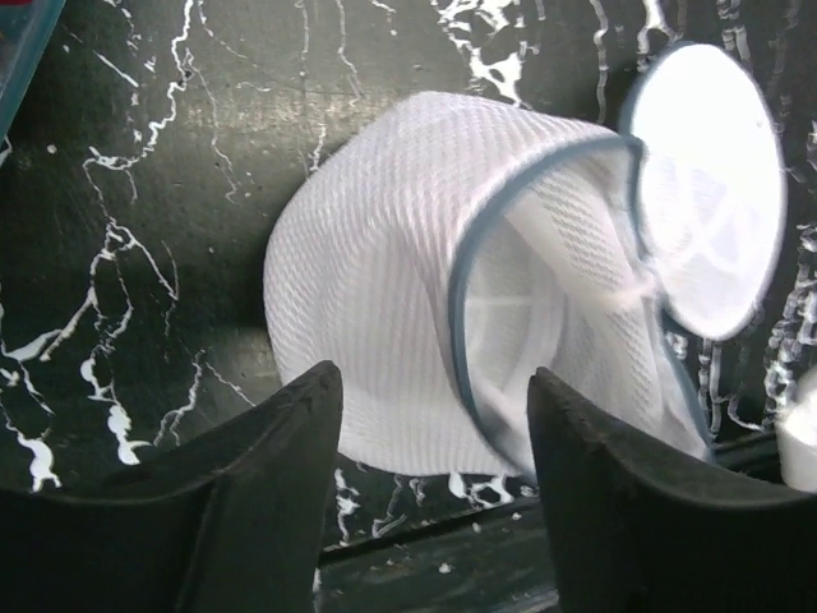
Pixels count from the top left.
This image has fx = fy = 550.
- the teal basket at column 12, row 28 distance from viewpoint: 143 mm
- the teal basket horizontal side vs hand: Left
